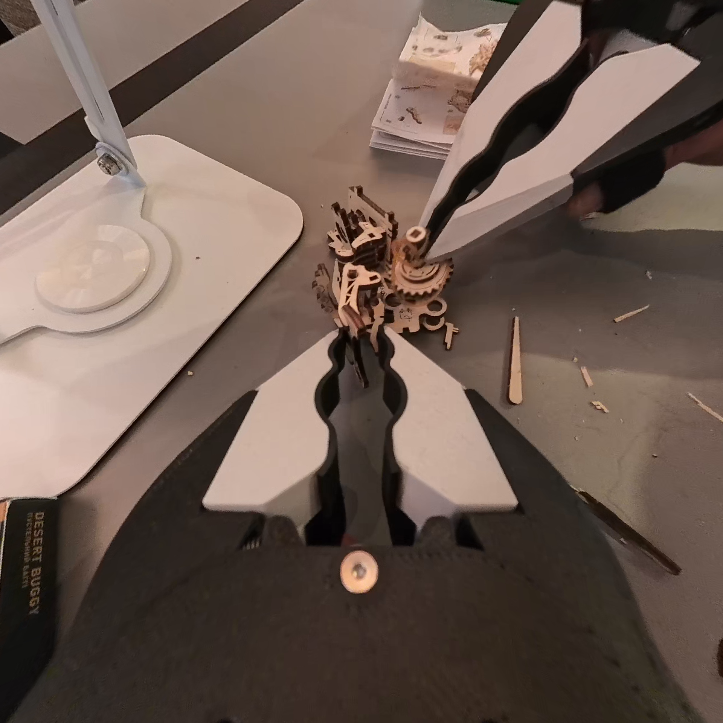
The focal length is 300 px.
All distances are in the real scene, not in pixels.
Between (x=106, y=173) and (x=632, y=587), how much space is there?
1.201 feet

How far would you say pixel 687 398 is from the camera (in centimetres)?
16.7

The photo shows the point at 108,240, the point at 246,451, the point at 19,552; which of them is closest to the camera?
the point at 246,451

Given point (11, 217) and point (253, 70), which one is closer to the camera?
point (11, 217)

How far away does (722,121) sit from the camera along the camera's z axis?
120 mm

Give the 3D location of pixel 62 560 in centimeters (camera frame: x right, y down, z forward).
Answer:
(-13.5, 8.9, 13.7)

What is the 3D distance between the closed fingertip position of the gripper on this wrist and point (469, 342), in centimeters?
6.9

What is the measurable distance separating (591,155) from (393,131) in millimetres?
168

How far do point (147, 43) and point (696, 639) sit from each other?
1.846ft

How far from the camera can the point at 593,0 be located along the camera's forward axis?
11.2cm

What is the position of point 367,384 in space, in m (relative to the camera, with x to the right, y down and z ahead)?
(0.003, 0.012, 0.159)

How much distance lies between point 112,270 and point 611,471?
296 mm

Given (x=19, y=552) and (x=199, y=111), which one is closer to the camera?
(x=19, y=552)

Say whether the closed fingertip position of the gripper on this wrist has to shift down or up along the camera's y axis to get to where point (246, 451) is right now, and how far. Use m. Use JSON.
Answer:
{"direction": "down", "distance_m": 0.037}

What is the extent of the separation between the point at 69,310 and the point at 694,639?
0.34 metres

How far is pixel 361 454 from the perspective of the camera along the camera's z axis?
155 millimetres

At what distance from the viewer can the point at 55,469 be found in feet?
0.48

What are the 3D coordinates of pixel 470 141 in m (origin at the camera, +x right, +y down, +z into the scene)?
(0.049, -0.099, 0.136)

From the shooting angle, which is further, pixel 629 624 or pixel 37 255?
pixel 37 255

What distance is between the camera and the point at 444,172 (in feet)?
0.47

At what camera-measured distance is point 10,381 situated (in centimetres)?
16.2

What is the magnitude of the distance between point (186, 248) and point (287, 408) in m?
0.17

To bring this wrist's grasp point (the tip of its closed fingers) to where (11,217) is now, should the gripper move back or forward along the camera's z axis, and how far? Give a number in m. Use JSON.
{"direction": "forward", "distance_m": 0.056}

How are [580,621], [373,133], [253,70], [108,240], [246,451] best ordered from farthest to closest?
[253,70] → [373,133] → [108,240] → [246,451] → [580,621]

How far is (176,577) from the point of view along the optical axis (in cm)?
5.2

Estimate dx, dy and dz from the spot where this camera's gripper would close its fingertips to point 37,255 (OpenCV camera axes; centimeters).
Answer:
(-20.3, -5.1, 3.9)

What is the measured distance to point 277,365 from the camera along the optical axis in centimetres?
17.1
